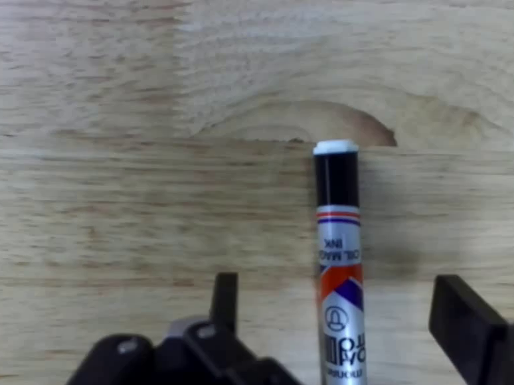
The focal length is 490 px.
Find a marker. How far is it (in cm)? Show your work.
Pixel: (337, 153)
Opposite edges: (319, 273), (361, 271)
Size in the image = sqrt((361 - 319)**2 + (273 - 271)**2) = 42 px
Physical size ~ 1.5 cm
Distance = focal length * physical size / size in the image = 490 * 1.5 / 42 = 17.5 cm
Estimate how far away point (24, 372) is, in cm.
19.4
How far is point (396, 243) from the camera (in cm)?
18.8
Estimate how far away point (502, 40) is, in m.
0.178
